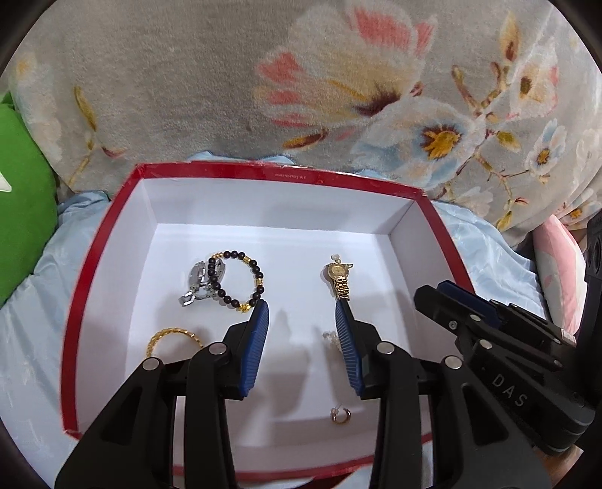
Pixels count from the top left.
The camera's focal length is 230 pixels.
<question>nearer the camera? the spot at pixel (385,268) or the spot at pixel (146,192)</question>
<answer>Going with the spot at pixel (146,192).</answer>
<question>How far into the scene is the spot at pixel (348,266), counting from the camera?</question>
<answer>The camera is 0.258 m from the spot at pixel (348,266).</answer>
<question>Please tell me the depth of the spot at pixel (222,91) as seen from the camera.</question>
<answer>I'd estimate 0.197 m.</answer>
